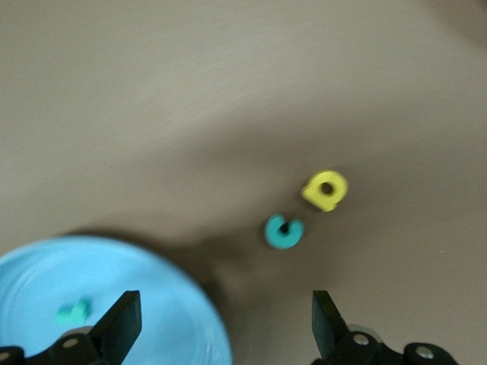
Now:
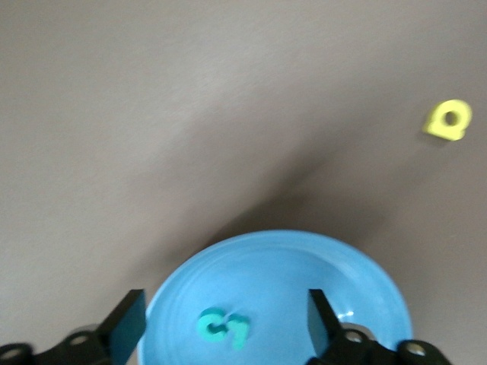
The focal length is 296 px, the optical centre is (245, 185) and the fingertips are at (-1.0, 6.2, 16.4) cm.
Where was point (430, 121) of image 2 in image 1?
[308, 186]
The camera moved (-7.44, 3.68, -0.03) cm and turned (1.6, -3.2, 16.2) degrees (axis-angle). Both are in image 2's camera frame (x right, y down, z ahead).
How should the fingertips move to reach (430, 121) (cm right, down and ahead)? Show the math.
In image 1: (308, 186)
Lens distortion: small
With the camera's turn undone = (308, 186) rotated by (-1.6, 3.2, -16.2) degrees = (324, 174)
Disparity in x = 324 - 430 = -106 px
Pixels from centre = 324 - 245 = 79 px
Depth = (focal length × move right - pixels from centre × move ahead) / disparity = (296 × (-7.44) - 79 × (-0.03)) / (-106) = (-2202.24 - (-2.37)) / (-106) = -2199.87 / (-106) = 20.8 cm
Right of the camera = (x - centre x) × depth / focal length = (430 - 245) × 20.8 / 296 = 13.0 cm
Down from the camera = (y - centre y) × depth / focal length = (121 - 185) × 20.8 / 296 = -4.5 cm
Offset = (right, down, depth) - fingertips = (13.0, -4.5, 20.8) - (-1.0, 6.2, 16.4) = (14.0, -10.7, 4.4) cm
Would closing now pinch that exact spot? no
